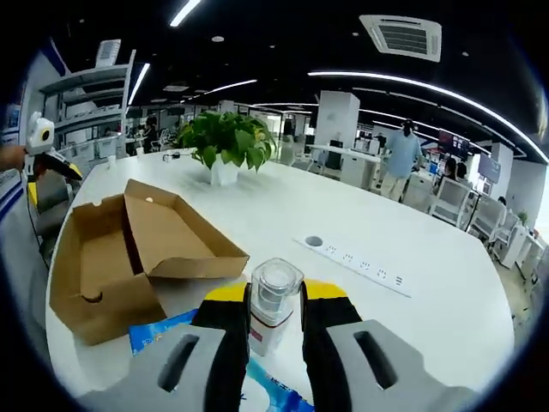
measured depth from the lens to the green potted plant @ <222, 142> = 56.9 centimetres
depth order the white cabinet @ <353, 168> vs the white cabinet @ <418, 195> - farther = the white cabinet @ <353, 168>
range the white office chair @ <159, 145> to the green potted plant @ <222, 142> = 546.4 centimetres
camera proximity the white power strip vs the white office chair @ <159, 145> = the white power strip
